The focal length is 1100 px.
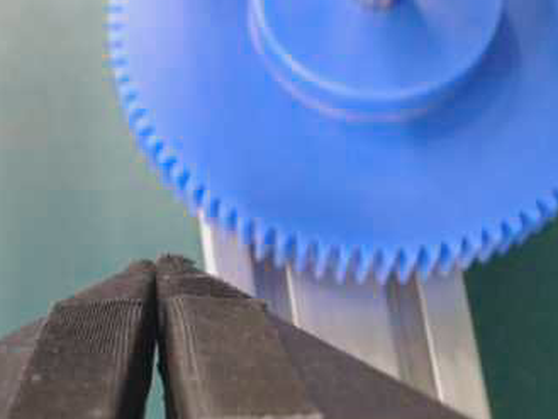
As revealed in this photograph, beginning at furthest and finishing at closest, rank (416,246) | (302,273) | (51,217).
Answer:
(51,217), (302,273), (416,246)

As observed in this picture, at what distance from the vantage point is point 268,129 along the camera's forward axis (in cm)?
23.9

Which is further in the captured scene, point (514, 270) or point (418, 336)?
point (514, 270)

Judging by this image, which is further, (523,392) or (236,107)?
(523,392)

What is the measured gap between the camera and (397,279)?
0.856 feet

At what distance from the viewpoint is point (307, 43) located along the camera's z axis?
236mm

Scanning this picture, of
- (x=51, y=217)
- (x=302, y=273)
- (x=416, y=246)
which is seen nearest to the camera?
(x=416, y=246)

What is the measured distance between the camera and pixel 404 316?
25.8cm

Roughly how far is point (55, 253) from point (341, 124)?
0.087 meters

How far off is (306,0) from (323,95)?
21mm

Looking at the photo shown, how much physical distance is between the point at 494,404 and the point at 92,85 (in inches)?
5.29

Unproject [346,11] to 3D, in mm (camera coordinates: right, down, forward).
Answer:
(14, -42, 239)

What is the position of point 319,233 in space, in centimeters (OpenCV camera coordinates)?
(0.8, 0.5, 23.2)

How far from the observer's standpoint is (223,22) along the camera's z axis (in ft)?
0.807

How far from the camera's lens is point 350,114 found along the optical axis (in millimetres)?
238

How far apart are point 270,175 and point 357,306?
0.040m

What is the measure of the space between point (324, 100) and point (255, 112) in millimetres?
15

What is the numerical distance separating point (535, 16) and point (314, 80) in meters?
0.053

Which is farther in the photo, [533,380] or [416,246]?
[533,380]

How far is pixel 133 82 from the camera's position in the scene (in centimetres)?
24.1

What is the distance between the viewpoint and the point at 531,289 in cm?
28.4

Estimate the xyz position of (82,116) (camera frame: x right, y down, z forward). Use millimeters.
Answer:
(-53, -25, 296)

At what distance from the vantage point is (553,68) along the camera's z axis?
0.806 ft
